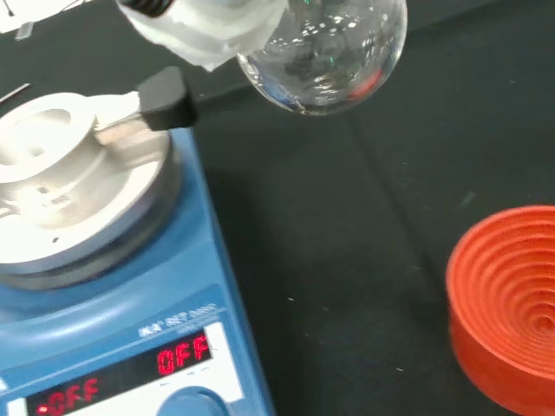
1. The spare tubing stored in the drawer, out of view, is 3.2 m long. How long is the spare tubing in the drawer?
The spare tubing is 3.2 m long.
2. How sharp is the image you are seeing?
The image is a little soft, though the main objects are still easy to make out.
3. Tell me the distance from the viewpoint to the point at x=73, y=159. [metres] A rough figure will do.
0.30
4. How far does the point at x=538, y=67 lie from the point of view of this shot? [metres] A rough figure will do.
0.43
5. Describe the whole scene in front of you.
I see a blue hotplate-style lab device on the left, with a silver metal piece on top and red displays on its front. A clear, rounded glass vessel is at the top of the view, next to something whitish and translucent. An orange-red round holder with concentric rings sits on the right, and the surface beneath is dark.
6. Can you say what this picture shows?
It shows a lab setup on a dark surface, with a blue hotplate-style device, a clear round glass vessel and an orange-red ringed holder.
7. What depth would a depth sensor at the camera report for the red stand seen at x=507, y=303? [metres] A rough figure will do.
0.28
